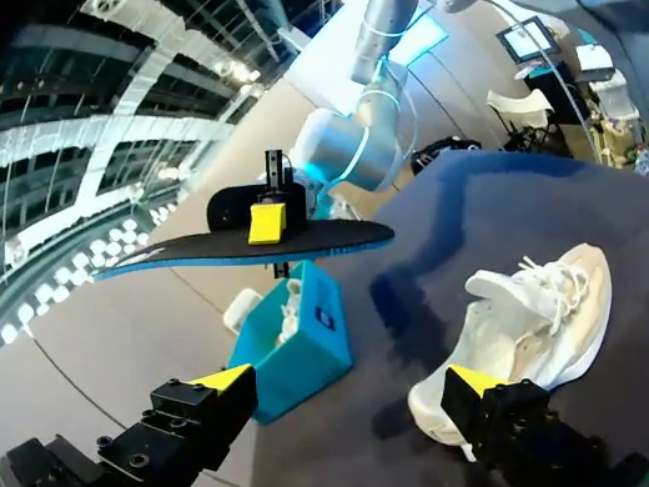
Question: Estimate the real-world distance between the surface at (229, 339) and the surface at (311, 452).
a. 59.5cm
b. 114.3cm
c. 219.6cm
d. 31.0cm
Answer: c

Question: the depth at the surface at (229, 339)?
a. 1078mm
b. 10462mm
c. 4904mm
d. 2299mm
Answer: d

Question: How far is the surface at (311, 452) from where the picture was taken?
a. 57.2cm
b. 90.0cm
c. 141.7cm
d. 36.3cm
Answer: d

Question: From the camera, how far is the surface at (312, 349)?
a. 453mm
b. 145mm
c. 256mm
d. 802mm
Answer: a

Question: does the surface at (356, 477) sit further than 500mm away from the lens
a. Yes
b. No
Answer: b

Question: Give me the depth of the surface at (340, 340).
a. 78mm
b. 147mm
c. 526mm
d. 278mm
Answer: c

